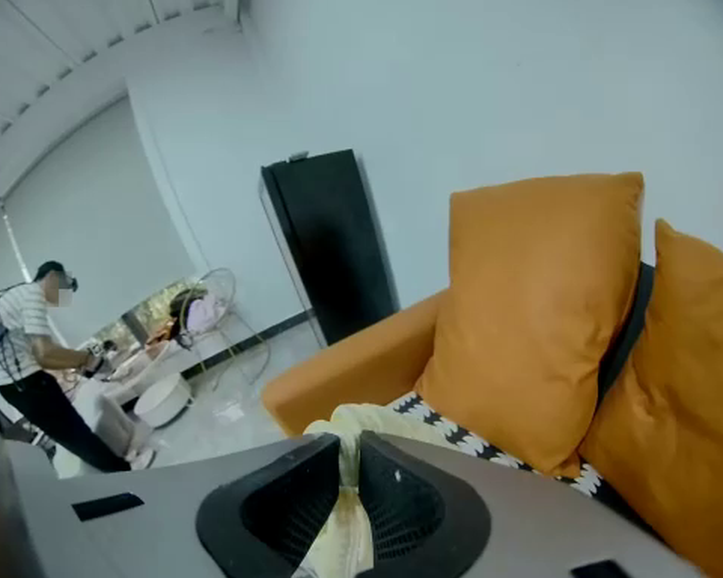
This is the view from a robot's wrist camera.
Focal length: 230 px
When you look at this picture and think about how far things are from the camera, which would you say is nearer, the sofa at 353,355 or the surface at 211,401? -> the sofa at 353,355
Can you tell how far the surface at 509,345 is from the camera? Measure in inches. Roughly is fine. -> 12 inches
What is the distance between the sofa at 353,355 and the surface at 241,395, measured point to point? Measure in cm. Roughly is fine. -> 119 centimetres
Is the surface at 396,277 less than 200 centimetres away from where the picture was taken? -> yes
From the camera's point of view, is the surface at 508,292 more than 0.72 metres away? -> no
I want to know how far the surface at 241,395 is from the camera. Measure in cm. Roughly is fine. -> 122 centimetres
